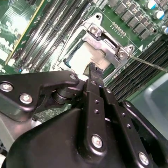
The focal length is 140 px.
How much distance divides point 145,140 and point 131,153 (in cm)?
4.0

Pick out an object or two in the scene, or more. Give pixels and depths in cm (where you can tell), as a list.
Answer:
- cpu cover (106, 45): 16.0 cm
- thin steel locking lever (151, 64)

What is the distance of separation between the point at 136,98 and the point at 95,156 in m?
0.169

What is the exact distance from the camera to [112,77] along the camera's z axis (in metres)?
0.194

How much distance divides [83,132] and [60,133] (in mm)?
11

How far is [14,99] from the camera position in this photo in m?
0.065

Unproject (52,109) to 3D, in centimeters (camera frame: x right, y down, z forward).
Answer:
(-5.3, 4.3, 23.0)

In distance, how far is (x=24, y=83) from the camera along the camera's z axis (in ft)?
0.258

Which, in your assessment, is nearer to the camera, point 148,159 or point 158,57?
point 148,159

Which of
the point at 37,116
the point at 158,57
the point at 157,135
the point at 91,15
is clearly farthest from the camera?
the point at 37,116

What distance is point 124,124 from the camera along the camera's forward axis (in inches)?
3.26

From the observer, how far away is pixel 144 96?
0.658ft

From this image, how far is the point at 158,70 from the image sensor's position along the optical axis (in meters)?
0.187

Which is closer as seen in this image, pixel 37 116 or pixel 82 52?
pixel 82 52

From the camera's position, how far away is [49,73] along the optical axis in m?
0.101

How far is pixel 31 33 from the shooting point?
162 mm

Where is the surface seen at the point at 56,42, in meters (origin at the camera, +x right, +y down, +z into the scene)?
(-0.033, -0.051, 0.170)

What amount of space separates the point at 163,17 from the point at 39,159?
181mm
